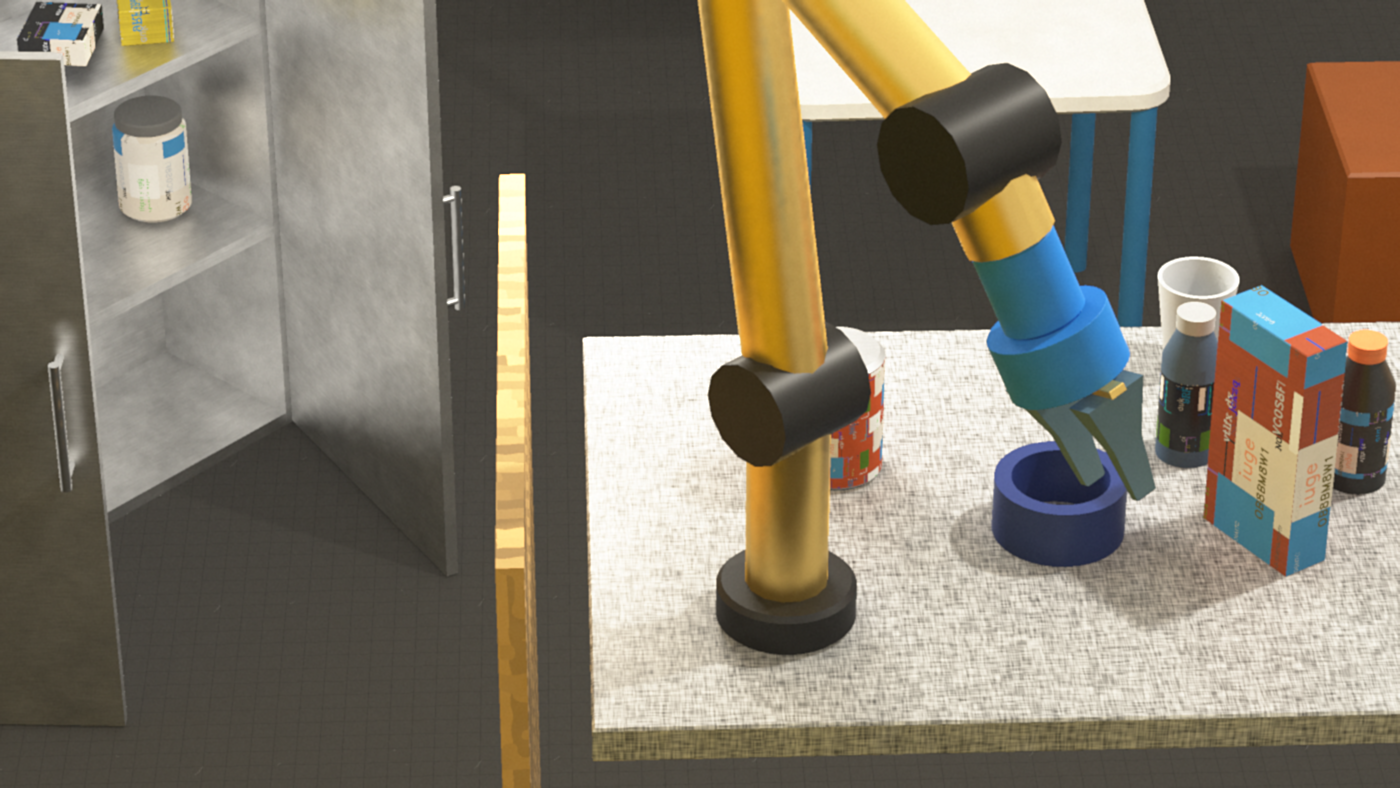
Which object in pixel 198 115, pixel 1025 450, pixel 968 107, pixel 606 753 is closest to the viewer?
pixel 968 107

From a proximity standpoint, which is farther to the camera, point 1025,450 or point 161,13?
point 161,13

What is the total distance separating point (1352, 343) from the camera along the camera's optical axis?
303.1 cm

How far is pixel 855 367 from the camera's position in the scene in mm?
2827

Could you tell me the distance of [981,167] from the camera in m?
2.469

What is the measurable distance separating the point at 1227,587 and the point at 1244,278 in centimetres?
192.1

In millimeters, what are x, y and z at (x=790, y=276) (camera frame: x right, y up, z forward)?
(63, 82, 2769)

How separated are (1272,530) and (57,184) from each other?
4.343 feet

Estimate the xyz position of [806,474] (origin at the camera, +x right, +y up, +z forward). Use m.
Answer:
(0.077, -0.058, 2.844)

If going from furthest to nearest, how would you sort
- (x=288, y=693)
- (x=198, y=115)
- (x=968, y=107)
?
(x=198, y=115) → (x=288, y=693) → (x=968, y=107)

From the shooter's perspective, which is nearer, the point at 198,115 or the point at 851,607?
the point at 851,607

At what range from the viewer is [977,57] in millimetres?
4361

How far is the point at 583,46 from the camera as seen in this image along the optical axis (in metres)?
5.376

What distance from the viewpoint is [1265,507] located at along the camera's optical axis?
9.784 feet

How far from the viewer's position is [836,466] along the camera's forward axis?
3070 millimetres

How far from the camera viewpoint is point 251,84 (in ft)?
14.282

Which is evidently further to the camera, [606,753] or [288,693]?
[288,693]

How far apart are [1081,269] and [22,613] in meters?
1.490

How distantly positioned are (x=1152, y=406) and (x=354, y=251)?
132.2 cm

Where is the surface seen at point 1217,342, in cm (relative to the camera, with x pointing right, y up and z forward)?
(40.3, 4.0, 307.6)

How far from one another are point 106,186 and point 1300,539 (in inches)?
75.89

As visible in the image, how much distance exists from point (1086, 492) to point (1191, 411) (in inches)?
4.26

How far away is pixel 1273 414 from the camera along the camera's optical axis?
2.938 m
